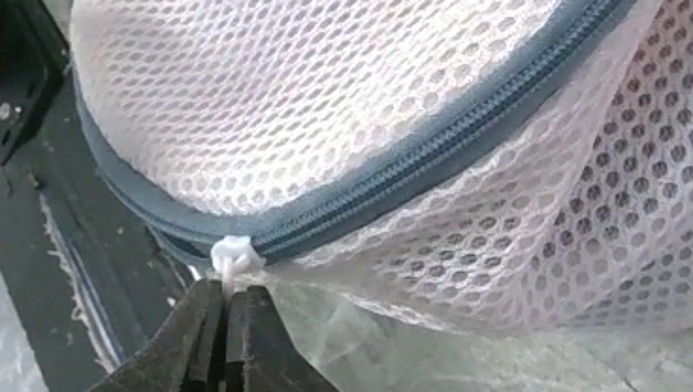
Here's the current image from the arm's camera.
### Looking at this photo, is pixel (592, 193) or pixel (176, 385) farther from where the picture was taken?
That would be pixel (592, 193).

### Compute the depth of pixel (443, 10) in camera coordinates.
The depth is 5.8 inches.

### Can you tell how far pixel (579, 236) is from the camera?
Close to 6.0 inches.

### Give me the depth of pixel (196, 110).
6.8 inches, roughly.

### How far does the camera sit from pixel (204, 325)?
The depth is 4.5 inches.

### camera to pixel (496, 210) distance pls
5.6 inches, roughly.

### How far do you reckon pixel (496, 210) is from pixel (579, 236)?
That's roughly 0.8 inches.

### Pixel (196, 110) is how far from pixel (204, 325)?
Approximately 2.7 inches.

